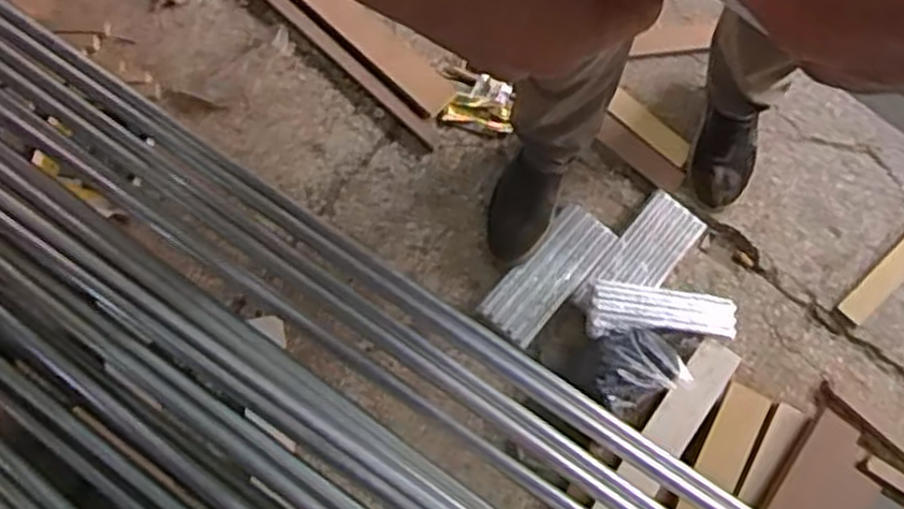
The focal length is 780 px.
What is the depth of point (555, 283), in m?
1.15
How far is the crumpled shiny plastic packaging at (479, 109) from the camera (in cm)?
123.9
